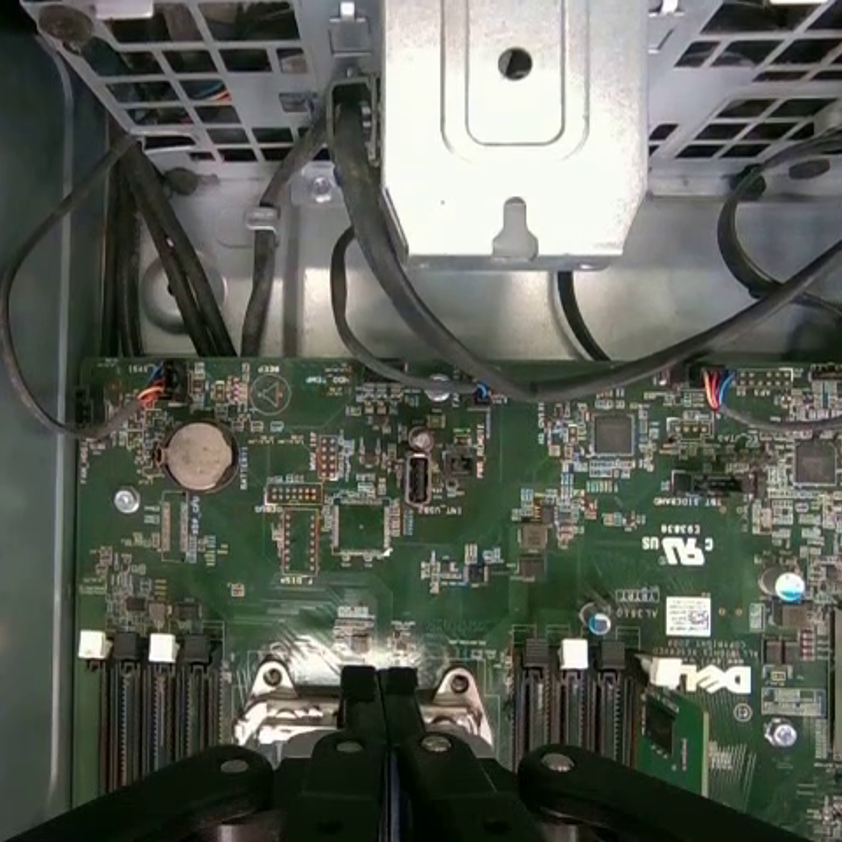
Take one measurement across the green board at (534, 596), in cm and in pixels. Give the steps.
Real size ≈ 22.4 cm
Endpoints: (77, 577), (831, 609)
Apparent size = √((831 - 77)² + (609 - 577)²) = 755 px
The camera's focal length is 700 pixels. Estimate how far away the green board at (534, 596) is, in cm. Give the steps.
Distance from the camera = focal length × real size / apparent size = 700 × 22.4 / 755 = 20.8 cm
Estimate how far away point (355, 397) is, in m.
0.21
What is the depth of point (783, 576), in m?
0.19
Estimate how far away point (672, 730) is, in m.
0.18
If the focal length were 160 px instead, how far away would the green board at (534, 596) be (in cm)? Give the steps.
Distance from the camera = focal length × real size / apparent size = 160 × 22.4 / 755 = 4.7 cm
